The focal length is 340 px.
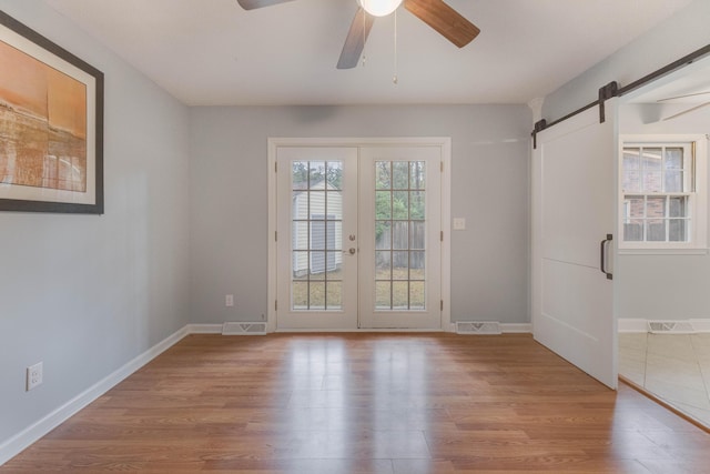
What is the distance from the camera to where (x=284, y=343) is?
3.33 metres

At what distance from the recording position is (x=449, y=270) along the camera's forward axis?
3645mm

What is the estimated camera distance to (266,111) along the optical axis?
3.64 m

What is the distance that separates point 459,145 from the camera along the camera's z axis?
363 cm

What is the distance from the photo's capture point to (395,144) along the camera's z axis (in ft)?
11.9

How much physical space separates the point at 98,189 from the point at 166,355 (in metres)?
1.57

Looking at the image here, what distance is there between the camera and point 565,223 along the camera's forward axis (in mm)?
2914

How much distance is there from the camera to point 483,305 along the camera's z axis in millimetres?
3656

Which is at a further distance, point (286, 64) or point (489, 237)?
point (489, 237)

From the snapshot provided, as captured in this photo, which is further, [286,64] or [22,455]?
[286,64]

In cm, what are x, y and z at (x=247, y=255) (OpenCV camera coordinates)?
(-117, 21, 367)

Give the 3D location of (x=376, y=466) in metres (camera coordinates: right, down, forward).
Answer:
(0.10, 1.10, 1.62)

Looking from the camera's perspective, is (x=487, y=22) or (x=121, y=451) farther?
(x=487, y=22)

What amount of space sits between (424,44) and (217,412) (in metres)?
2.81

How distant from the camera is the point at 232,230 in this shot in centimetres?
367

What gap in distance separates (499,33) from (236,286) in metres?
3.27

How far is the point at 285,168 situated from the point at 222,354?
1959 mm

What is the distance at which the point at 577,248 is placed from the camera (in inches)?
109

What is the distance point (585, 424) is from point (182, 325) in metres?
3.51

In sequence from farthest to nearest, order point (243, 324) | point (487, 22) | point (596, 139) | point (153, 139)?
point (243, 324) > point (153, 139) > point (596, 139) > point (487, 22)

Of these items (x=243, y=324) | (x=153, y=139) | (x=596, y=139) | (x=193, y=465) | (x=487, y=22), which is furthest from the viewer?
(x=243, y=324)

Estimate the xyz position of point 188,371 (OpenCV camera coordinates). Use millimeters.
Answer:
(-1340, 1077, 2709)

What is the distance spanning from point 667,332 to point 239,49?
16.2ft
